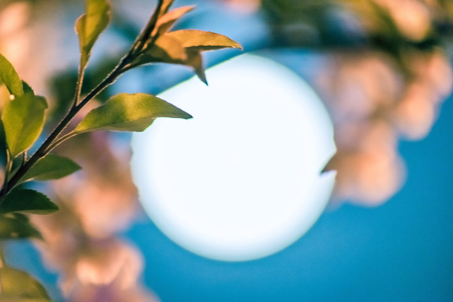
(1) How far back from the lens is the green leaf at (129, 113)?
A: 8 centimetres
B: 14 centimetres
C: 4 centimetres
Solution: B
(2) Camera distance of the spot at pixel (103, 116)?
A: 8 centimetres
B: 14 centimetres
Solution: B
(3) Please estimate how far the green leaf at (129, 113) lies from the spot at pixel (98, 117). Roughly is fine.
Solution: 1 centimetre.
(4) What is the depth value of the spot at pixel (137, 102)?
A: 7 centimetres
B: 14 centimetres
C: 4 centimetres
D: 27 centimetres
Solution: B
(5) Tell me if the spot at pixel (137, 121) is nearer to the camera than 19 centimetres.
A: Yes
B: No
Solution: A
